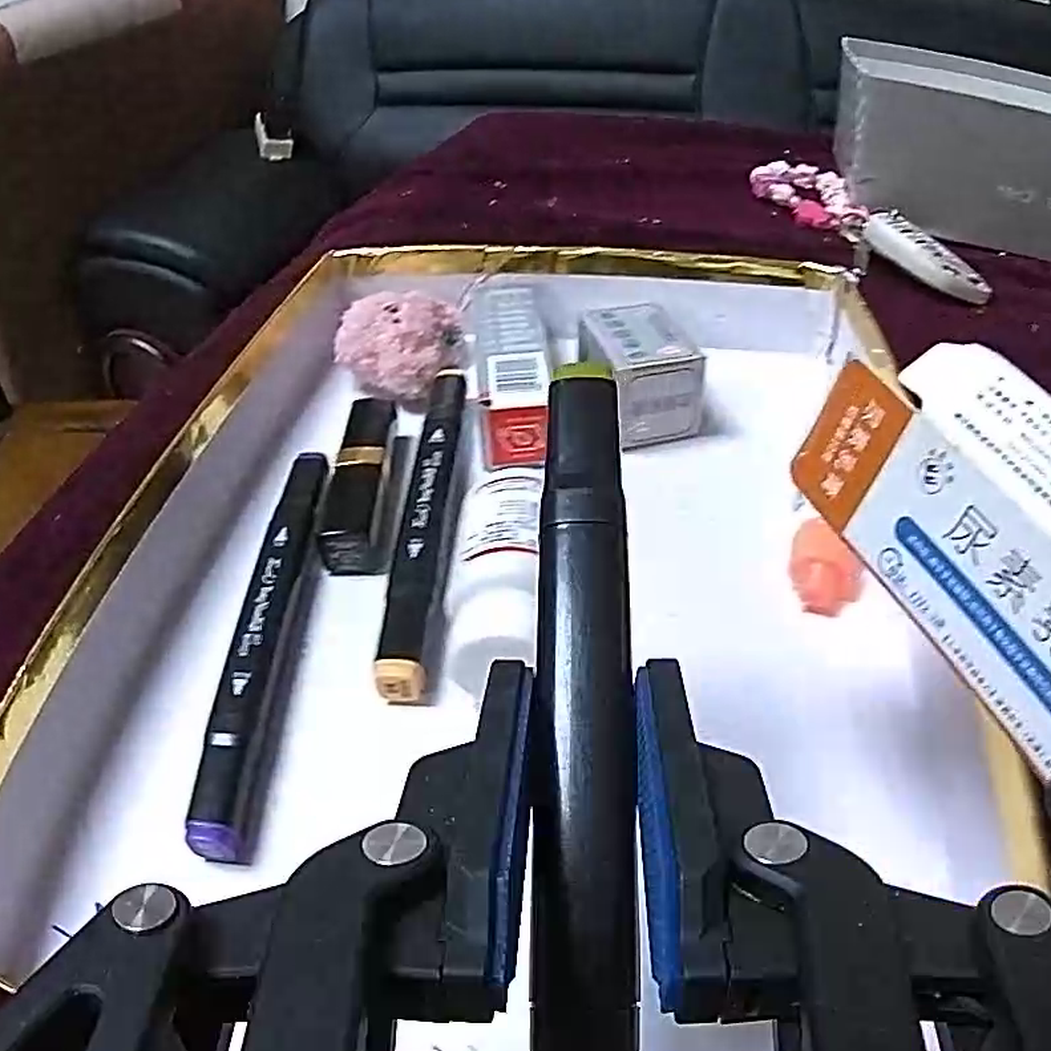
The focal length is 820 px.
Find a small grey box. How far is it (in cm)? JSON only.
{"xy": [645, 375], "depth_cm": 28.0}
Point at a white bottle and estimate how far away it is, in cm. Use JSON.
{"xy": [497, 540], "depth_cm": 21.2}
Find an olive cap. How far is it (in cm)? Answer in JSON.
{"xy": [583, 516], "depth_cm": 13.4}
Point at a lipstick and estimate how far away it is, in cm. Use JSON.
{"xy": [358, 485], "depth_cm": 25.6}
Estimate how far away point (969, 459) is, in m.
0.124
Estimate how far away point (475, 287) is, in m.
0.349
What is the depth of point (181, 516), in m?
0.238
